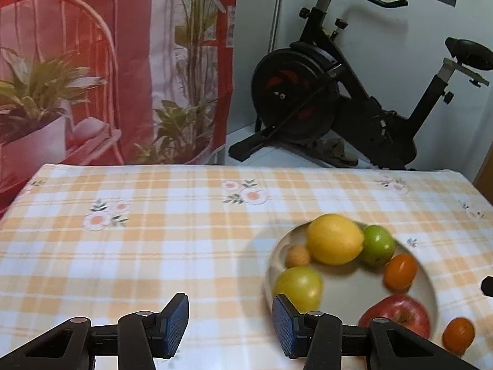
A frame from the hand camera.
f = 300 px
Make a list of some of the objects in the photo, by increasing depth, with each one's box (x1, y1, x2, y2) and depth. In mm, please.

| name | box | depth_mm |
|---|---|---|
| red apple | [358, 294, 431, 339] | 217 |
| yellow lemon | [307, 214, 364, 265] | 293 |
| green lime | [360, 225, 395, 267] | 301 |
| small brown fruit | [286, 245, 311, 268] | 304 |

